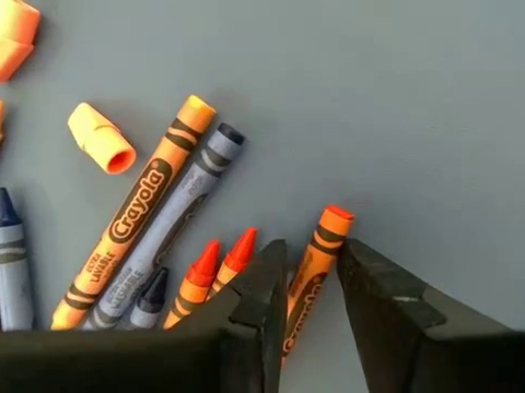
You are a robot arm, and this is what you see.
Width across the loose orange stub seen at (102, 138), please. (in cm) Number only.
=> 1.1
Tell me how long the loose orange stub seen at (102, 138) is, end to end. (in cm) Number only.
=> 2.2
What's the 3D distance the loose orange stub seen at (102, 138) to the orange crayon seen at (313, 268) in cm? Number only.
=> 7.0
